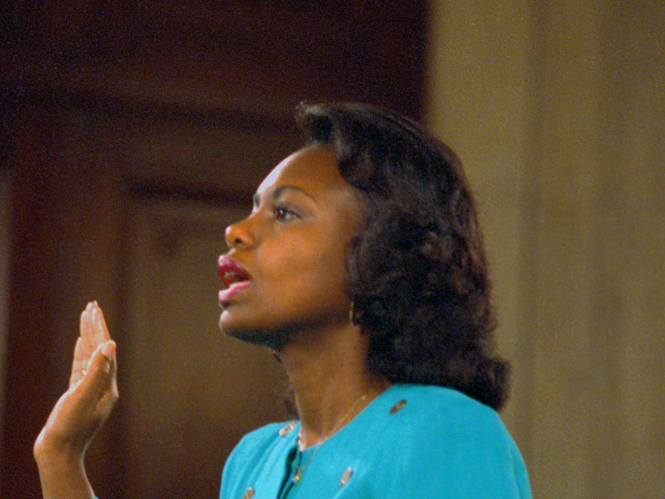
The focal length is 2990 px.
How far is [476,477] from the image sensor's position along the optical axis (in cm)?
295

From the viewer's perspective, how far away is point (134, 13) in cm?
851

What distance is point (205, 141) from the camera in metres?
8.66

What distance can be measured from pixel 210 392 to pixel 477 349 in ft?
16.9

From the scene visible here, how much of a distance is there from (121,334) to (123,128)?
606 mm

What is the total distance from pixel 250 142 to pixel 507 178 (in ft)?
2.52

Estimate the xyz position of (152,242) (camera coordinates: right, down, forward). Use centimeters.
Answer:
(-51, -2, 851)

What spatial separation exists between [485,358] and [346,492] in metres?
0.40

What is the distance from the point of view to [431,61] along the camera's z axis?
8980 mm

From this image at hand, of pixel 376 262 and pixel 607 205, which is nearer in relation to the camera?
pixel 376 262

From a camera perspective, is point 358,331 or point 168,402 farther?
point 168,402

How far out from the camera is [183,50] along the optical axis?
8.60m

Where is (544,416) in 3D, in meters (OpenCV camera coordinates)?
(0.62, 0.49, 8.81)

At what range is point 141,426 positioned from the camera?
8.44 metres

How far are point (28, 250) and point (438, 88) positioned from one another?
1.43 m

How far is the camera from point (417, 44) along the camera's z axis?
9011mm

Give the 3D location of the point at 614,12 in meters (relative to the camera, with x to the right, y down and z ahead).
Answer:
(0.85, -0.72, 9.07)

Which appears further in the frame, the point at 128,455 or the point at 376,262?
the point at 128,455

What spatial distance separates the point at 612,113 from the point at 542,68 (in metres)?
0.28

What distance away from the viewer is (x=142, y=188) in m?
8.55

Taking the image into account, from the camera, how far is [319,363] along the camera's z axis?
3520mm
